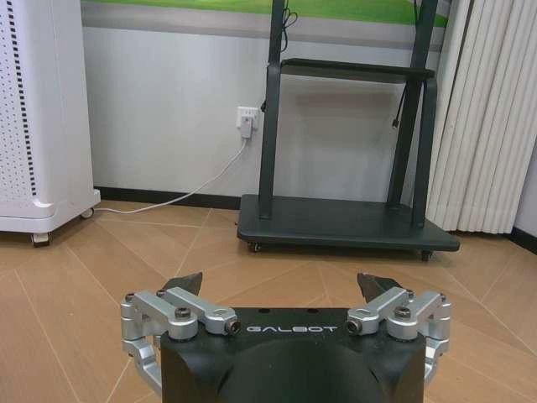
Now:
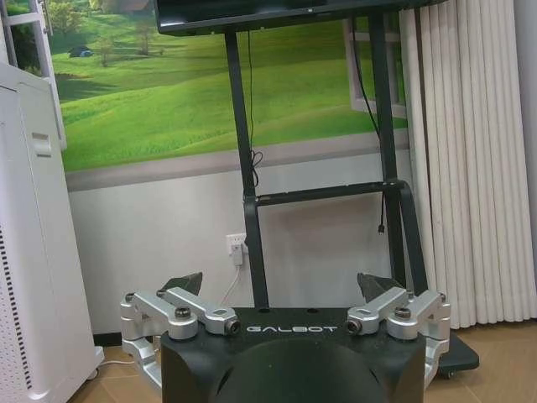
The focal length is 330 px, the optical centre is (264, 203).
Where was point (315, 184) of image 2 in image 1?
hidden
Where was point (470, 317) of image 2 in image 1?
[452, 223]
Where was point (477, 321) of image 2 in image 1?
[458, 228]
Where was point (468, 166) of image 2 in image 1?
[496, 75]
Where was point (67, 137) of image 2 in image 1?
out of view
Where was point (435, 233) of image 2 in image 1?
[444, 137]
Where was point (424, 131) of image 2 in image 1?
[464, 28]
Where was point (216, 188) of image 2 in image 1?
[236, 53]
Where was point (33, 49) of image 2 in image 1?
out of view
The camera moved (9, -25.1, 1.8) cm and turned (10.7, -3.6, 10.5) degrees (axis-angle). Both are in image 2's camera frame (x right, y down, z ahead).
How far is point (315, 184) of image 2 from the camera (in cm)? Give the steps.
Same point in image 1: hidden, so can't triangulate
Depth ≈ 132.1 cm
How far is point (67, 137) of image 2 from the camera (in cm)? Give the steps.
Same point in image 1: out of view, so can't triangulate
Depth ≈ 133.5 cm
